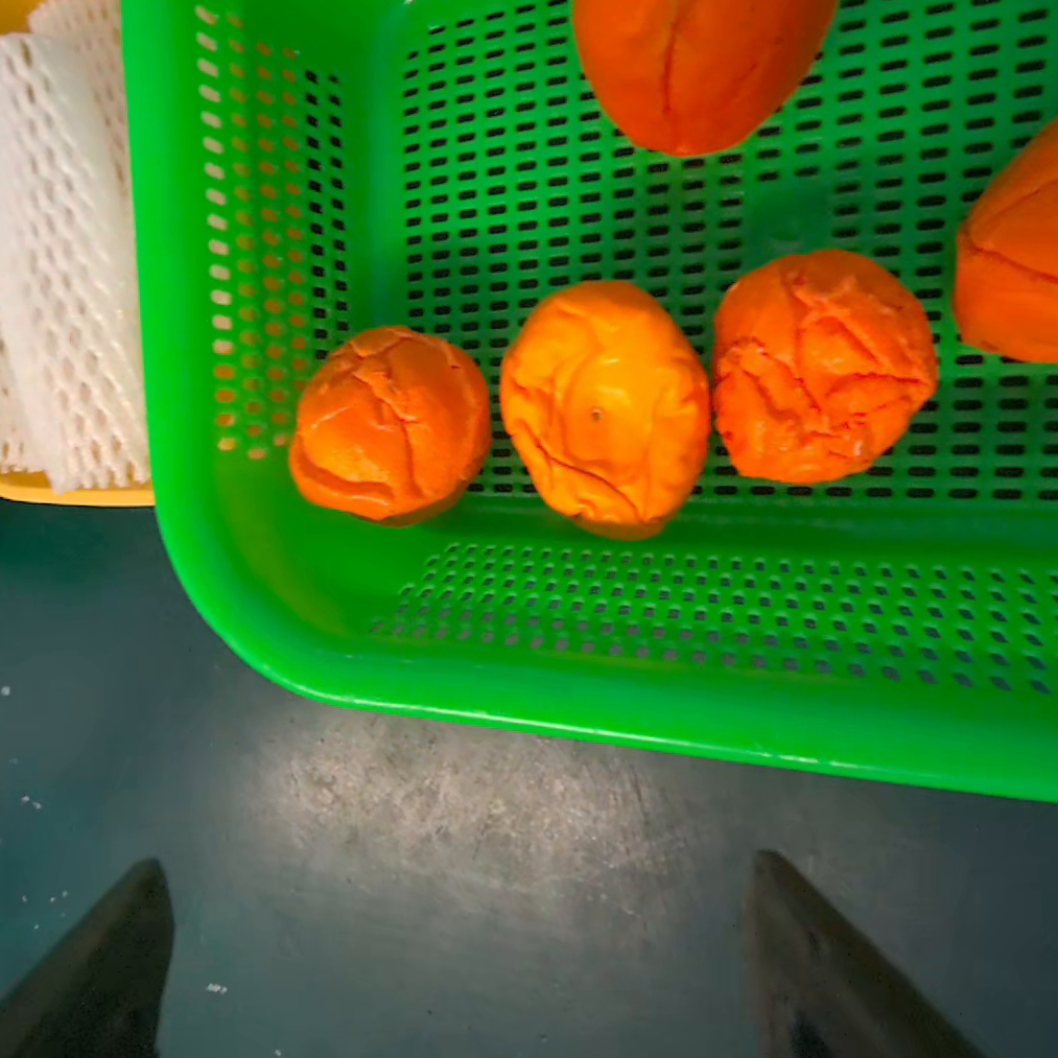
For a 30 mm opening, is the orange at column 602, row 371 narrow enough? (Y/N)
N
